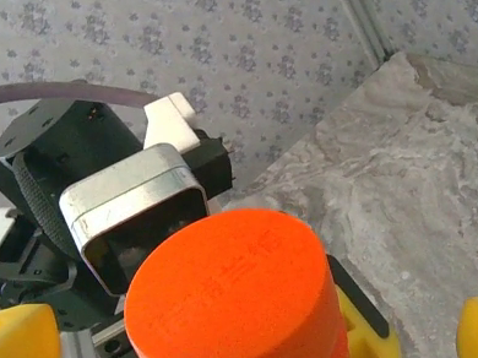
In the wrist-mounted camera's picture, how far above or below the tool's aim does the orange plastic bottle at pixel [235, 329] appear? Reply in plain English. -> Moving 5 mm down aligns it.
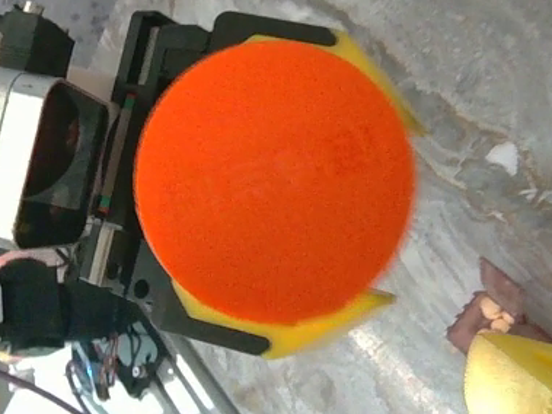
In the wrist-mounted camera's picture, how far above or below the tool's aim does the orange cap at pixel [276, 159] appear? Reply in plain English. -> Moving 29 mm up aligns it.
